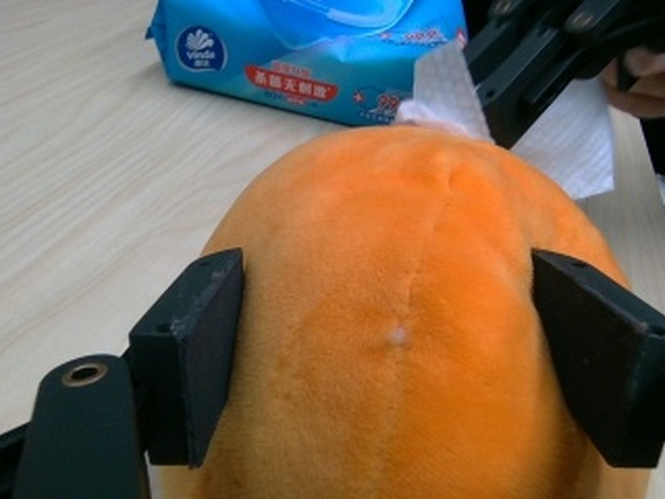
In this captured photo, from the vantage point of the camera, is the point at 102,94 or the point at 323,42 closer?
the point at 323,42

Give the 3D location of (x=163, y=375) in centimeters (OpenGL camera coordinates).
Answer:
(-2.4, -1.8, -6.5)

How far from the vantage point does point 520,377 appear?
0.244 ft

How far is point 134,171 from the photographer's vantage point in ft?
0.80

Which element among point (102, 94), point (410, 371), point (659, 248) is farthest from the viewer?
point (102, 94)

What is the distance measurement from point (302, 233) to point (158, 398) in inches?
1.49

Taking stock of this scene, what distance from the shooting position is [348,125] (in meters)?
0.30

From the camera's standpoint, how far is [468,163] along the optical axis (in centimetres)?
9.3

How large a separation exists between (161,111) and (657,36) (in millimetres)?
263

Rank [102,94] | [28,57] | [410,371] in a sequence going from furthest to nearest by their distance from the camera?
[28,57]
[102,94]
[410,371]

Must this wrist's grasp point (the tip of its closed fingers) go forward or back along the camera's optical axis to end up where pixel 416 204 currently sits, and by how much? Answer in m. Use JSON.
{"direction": "back", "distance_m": 0.026}

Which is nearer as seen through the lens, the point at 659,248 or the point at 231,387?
the point at 231,387

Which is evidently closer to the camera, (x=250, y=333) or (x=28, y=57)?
(x=250, y=333)

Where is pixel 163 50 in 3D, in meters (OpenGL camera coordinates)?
(-0.111, 0.131, -0.299)

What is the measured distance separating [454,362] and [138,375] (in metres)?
0.05

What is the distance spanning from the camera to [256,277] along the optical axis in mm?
89

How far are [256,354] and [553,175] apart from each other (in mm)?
135

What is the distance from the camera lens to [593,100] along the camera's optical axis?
0.16 meters

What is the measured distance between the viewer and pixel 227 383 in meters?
0.08

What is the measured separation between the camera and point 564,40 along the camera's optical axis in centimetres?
13.3

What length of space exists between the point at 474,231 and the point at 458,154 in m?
0.02

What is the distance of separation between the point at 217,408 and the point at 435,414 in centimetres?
3.6

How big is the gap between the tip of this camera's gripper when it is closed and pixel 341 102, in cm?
19.8

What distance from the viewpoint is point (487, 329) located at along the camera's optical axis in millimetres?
75

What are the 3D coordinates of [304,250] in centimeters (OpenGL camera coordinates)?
(-0.5, 0.0, -8.4)

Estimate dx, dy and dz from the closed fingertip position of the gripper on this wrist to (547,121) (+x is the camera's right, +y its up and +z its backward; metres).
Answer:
(0.064, 0.053, -0.045)

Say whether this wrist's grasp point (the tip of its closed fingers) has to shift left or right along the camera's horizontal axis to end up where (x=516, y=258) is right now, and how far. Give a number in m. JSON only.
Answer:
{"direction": "right", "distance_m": 0.023}
